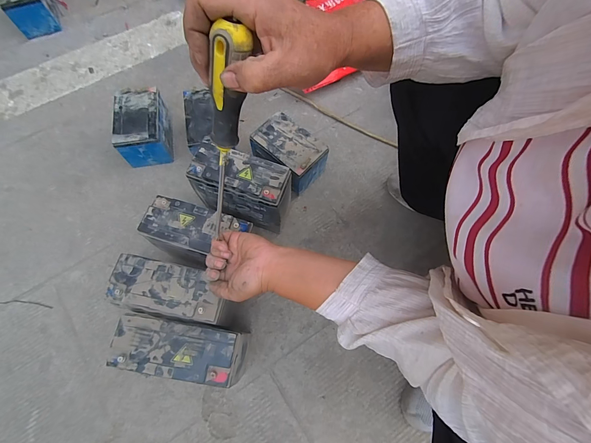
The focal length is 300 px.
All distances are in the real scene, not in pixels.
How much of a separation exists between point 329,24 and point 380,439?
2.094 feet

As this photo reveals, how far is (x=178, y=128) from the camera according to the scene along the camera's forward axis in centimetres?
79.5

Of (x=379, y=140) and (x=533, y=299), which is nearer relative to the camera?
(x=533, y=299)

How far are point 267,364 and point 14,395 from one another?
0.478 m

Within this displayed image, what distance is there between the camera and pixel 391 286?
1.026 feet

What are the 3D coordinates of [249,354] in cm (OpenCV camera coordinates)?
(-9.1, 26.0, 58.1)

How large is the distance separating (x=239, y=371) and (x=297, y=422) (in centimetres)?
18.4

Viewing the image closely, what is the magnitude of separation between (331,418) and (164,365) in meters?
0.323

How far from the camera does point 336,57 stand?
0.807 feet

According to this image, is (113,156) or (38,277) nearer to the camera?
(38,277)

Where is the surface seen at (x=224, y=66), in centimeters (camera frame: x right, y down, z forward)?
(-5.4, -11.6, 22.3)

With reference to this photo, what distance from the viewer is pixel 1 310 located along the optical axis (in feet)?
2.020

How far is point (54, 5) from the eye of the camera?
3.141ft

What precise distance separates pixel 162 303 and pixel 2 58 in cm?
101.8

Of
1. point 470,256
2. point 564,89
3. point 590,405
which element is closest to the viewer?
point 590,405

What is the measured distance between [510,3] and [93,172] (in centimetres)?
84.6

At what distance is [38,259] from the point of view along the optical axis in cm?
65.7

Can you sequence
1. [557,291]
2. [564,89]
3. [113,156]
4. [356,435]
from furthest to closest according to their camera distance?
[113,156] → [356,435] → [564,89] → [557,291]

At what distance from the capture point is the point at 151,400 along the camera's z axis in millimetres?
556

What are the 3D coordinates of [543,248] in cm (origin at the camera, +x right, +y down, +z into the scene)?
(16.4, 1.8, 19.6)

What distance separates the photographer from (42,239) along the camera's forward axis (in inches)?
26.53

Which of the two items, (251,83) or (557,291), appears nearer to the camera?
(557,291)

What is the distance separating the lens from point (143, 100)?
2.279 feet
